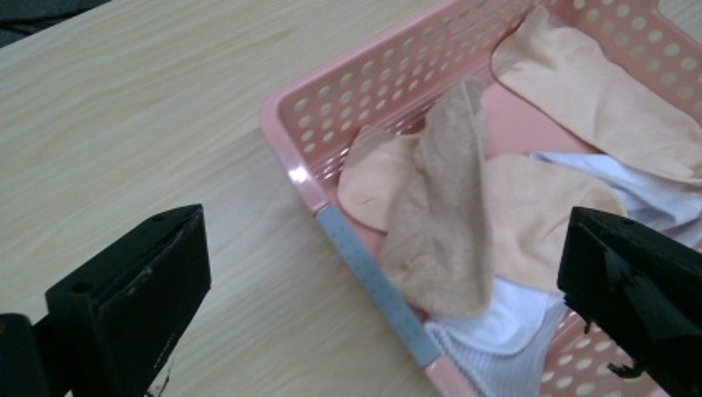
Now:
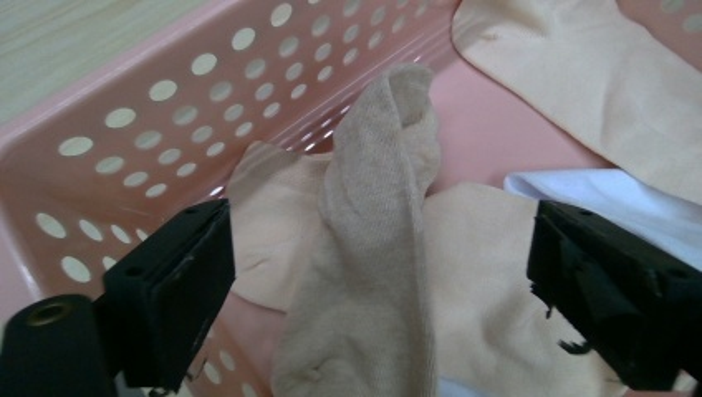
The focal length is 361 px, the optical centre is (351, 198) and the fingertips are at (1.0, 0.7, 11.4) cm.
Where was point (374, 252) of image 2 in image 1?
[453, 183]
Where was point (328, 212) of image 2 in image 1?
[424, 160]
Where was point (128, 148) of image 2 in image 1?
[316, 112]
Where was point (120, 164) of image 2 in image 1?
[308, 122]
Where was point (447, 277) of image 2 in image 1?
[494, 208]
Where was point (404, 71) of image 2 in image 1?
[471, 80]
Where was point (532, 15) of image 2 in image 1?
[545, 56]
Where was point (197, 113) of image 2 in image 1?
[351, 97]
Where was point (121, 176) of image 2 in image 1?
[304, 130]
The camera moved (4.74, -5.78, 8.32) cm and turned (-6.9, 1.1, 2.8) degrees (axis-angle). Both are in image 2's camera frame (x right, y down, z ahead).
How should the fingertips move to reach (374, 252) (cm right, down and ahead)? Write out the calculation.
Match in image 1: (453, 183)
Lens distortion: small
Corrected for the turn = (453, 183) rotated by (6.9, -1.1, -2.8) degrees = (445, 134)
Disparity in y = 134 − 252 = -118 px
Pixels from centre = 134 − 198 = -64 px
Depth = (focal length × move down − pixels from centre × move ahead) / disparity = (361 × (-5.78) − (-64) × 8.32) / (-118) = (-2086.58 − (-532.48)) / (-118) = -1554.1 / (-118) = 13.2 cm
Right of the camera = (x − centre x) × depth / focal length = (374 − 351) × 13.2 / 361 = 0.8 cm
Down from the camera = (y − centre y) × depth / focal length = (252 − 198) × 13.2 / 361 = 2.0 cm
From the fingertips = (right, down, depth) − fingertips = (0.8, 2.0, 13.2) − (1.0, 0.7, 11.4) = (-0.2, 1.3, 1.8) cm
Would the fingertips close on that exact spot? maybe
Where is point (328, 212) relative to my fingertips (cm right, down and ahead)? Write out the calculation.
Match in image 1: (424, 160)
Lens distortion: small
Corrected for the turn = (424, 160) rotated by (6.9, -1.1, -2.8) degrees = (415, 112)
Disparity in y = 112 − 212 = -100 px
Pixels from centre = 112 − 198 = -86 px
Depth = (focal length × move down − pixels from centre × move ahead) / disparity = (361 × (-5.78) − (-86) × 8.32) / (-100) = (-2086.58 − (-715.52)) / (-100) = -1371.06 / (-100) = 13.7 cm
Right of the camera = (x − centre x) × depth / focal length = (328 − 351) × 13.7 / 361 = -0.9 cm
Down from the camera = (y − centre y) × depth / focal length = (212 − 198) × 13.7 / 361 = 0.5 cm
From the fingertips = (right, down, depth) − fingertips = (-0.9, 0.5, 13.7) − (1.0, 0.7, 11.4) = (-1.9, -0.2, 2.3) cm
Would the fingertips close on that exact spot? no
